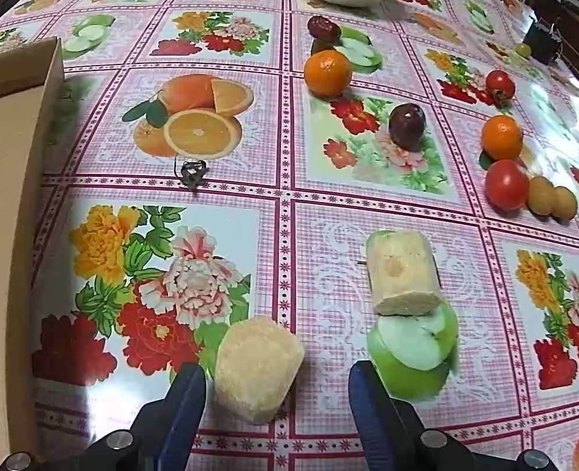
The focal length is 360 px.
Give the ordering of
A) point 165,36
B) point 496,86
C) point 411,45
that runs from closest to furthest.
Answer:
point 165,36, point 496,86, point 411,45

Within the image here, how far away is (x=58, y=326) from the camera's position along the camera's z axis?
0.129 metres

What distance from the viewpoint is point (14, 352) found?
0.091 m

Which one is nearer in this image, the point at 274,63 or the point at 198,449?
the point at 198,449

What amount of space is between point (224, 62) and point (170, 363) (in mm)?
220

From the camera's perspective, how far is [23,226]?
118 millimetres

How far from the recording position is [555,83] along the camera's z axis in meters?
0.377

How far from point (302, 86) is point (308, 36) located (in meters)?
0.089

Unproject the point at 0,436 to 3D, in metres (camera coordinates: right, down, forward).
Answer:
(-0.115, 0.075, 0.091)

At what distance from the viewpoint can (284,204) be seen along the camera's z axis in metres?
0.184

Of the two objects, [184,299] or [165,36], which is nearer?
[184,299]

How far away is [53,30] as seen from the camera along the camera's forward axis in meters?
0.264

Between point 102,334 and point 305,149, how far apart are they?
14.8cm

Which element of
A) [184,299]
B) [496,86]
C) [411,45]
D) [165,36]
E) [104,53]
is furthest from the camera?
[411,45]

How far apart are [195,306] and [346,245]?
7.8 cm

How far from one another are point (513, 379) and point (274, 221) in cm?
14.6

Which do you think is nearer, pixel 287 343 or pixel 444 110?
pixel 287 343

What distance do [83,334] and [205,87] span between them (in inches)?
6.98

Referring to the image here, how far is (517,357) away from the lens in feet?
0.505

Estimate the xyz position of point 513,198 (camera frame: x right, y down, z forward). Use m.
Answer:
(0.142, -0.027, 0.197)

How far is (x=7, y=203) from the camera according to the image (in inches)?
5.92

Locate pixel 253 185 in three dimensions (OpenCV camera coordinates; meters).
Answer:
(-0.019, -0.026, 0.187)

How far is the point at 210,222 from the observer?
0.559 ft
